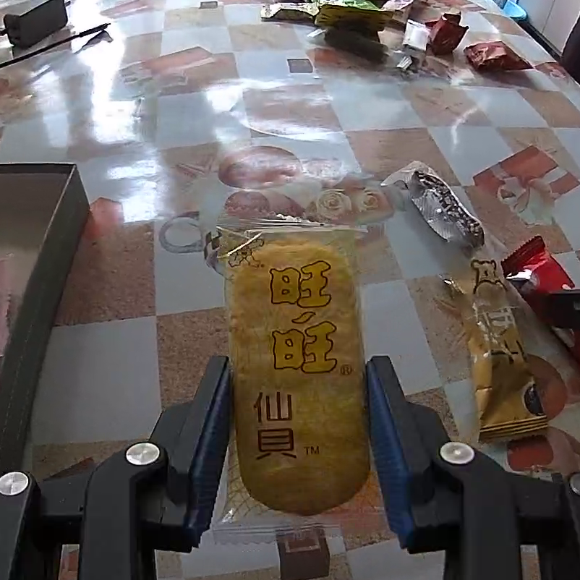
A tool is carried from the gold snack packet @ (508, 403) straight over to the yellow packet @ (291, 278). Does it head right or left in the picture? Left.
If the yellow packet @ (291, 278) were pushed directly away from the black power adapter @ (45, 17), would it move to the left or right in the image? Right.
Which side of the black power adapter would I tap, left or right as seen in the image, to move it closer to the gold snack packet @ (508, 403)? Left.
